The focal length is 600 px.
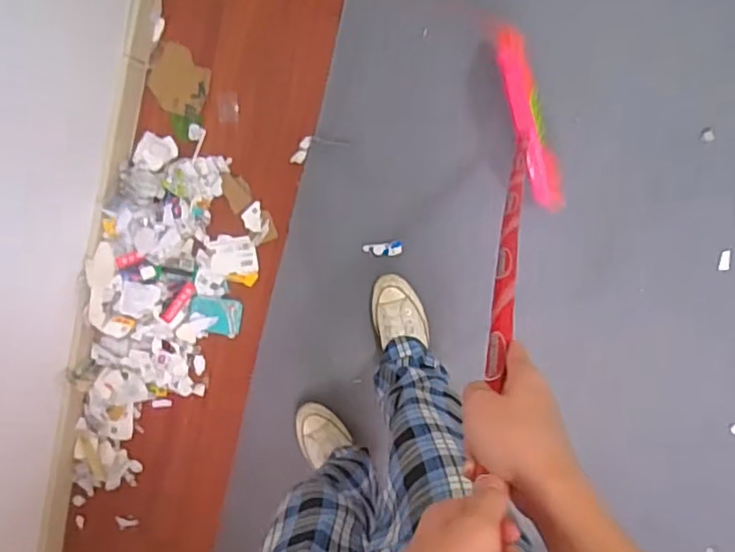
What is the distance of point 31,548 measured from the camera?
1268mm

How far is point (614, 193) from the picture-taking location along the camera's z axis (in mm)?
1312

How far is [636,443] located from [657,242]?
0.46 meters

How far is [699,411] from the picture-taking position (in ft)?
4.44

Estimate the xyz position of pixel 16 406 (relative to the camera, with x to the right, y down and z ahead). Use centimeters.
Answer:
(-64.1, 23.9, 110.8)

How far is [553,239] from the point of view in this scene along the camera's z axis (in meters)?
1.37

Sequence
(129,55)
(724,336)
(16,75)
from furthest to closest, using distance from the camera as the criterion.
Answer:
(724,336) > (129,55) > (16,75)

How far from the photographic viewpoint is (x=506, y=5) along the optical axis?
1224mm

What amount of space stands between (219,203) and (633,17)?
939 millimetres

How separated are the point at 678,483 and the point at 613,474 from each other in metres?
0.15

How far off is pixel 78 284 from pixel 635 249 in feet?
3.84

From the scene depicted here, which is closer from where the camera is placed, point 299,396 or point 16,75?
point 16,75

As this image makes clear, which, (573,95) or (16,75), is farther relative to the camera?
(573,95)

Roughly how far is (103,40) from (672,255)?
1215 mm

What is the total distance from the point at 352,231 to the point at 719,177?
774mm

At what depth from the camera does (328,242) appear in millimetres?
1299

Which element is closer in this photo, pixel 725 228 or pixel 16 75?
pixel 16 75

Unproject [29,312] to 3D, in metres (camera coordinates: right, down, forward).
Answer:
(-0.598, 0.066, 1.079)

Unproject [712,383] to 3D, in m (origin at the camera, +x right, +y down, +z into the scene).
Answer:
(0.774, 0.240, 1.338)

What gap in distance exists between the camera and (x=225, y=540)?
1368 mm

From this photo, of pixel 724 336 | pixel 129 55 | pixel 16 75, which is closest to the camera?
pixel 16 75

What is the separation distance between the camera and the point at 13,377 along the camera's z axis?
3.524 feet

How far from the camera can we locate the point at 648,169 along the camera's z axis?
1286 mm
